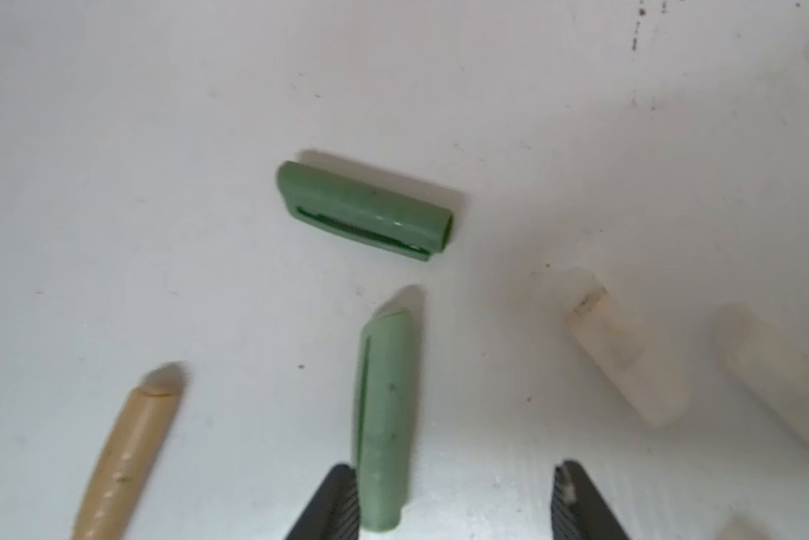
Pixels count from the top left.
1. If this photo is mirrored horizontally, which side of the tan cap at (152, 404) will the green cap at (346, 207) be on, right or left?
Left
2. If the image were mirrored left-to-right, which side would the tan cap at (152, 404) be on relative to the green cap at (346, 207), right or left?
Right
